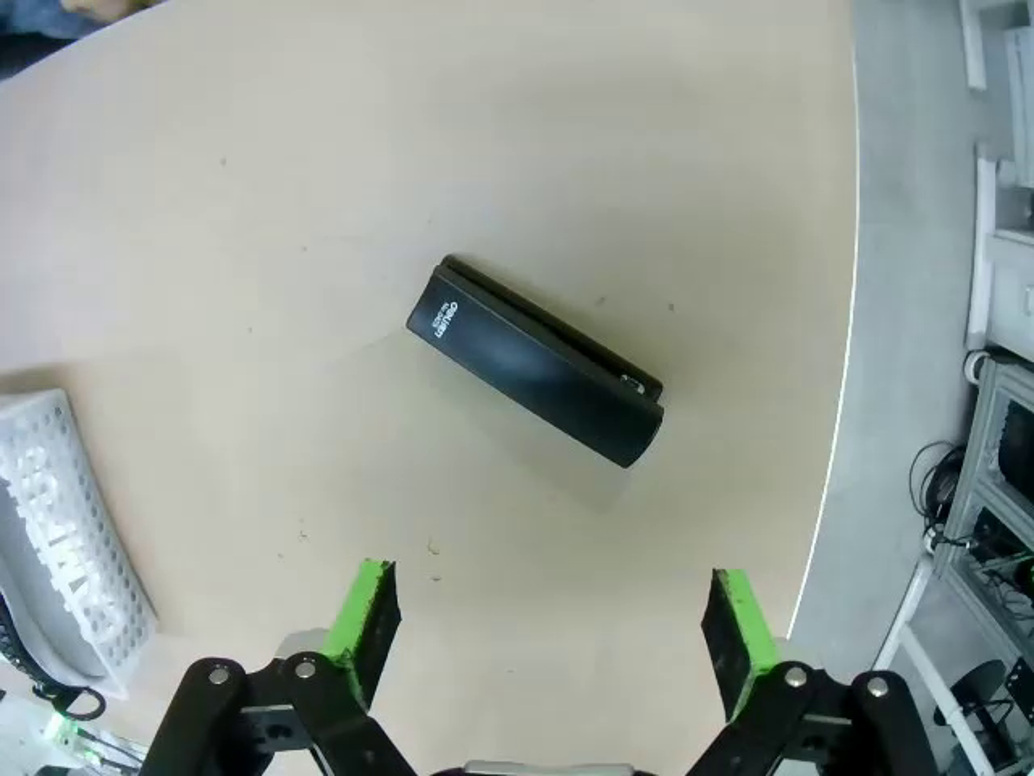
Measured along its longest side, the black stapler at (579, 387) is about 0.110 meters.
